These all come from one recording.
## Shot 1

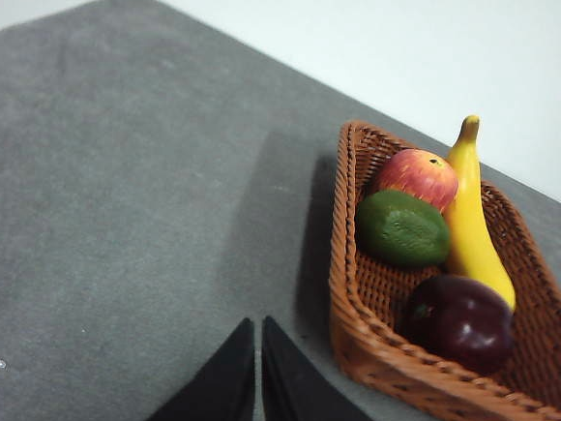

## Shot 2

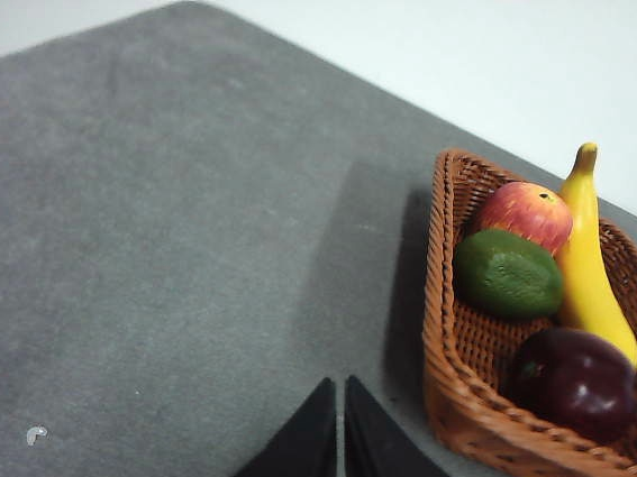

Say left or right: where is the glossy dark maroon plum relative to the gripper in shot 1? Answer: Right.
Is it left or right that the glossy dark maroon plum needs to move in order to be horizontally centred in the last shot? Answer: Left.
